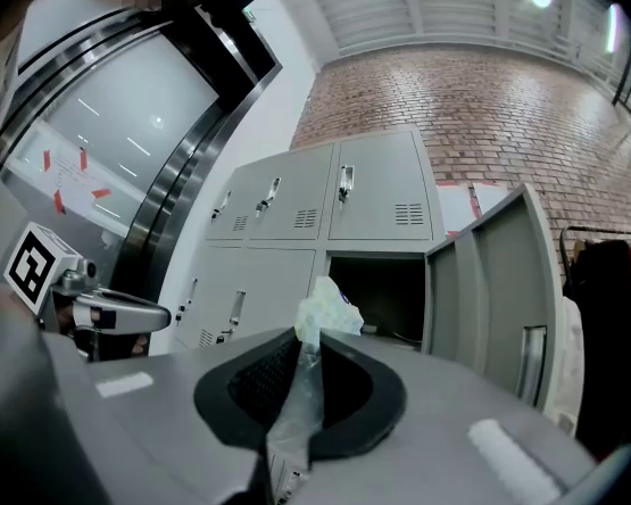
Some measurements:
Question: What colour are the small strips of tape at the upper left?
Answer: Red

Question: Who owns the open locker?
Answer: The photo can't tell us that.

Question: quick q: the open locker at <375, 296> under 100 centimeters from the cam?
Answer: yes

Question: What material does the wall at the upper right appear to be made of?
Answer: Brick

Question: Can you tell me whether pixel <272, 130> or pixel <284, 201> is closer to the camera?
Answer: pixel <284, 201>

